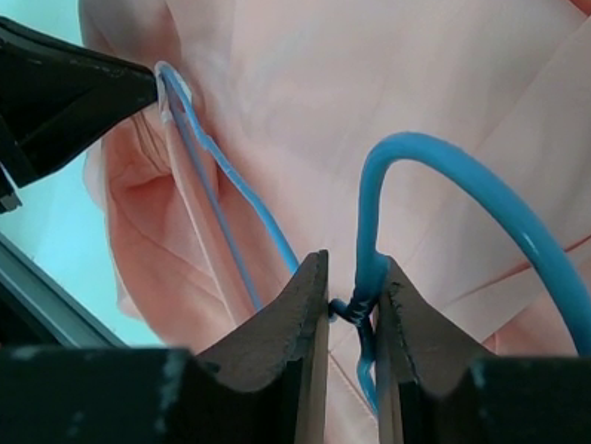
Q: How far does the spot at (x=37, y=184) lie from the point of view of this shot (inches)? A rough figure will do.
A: 16 in
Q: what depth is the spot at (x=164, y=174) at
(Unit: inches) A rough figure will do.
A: 13 in
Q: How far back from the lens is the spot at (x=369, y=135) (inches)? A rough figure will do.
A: 9 in
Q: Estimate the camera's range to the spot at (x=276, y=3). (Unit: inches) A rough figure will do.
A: 9 in
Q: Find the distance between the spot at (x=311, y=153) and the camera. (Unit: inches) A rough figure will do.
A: 10 in
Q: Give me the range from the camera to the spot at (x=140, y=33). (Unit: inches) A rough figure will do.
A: 11 in
